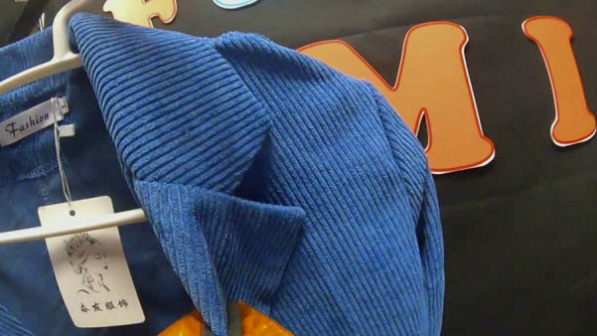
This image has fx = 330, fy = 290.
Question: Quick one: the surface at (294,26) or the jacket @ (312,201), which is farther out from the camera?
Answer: surface at (294,26)

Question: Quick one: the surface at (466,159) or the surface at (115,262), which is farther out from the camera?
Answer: surface at (466,159)

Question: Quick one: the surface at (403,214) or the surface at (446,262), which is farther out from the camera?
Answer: surface at (446,262)

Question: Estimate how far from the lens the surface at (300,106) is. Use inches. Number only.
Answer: 7

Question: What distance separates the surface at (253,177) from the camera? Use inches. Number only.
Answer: 6

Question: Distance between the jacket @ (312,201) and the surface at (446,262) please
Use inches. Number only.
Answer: 22

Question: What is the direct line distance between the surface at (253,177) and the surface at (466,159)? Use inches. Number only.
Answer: 21

